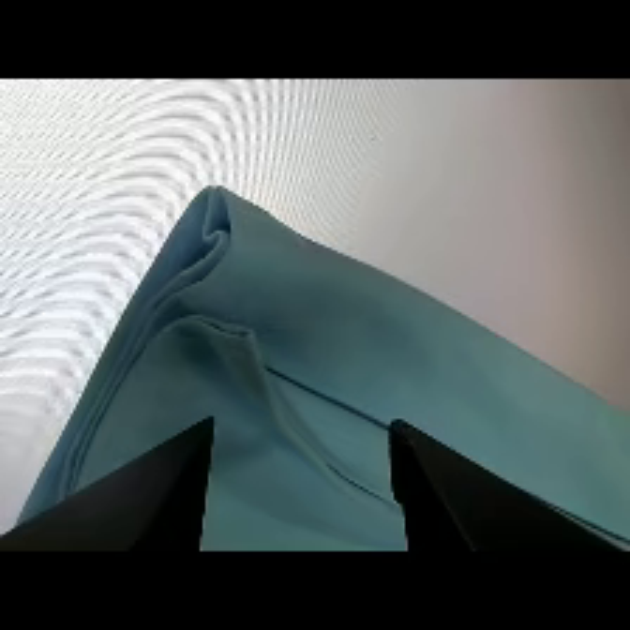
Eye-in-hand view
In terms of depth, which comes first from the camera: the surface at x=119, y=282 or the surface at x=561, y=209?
the surface at x=119, y=282
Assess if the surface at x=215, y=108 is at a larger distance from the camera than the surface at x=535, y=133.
no
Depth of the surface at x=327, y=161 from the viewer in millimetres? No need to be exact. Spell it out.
two hundred forty-four millimetres
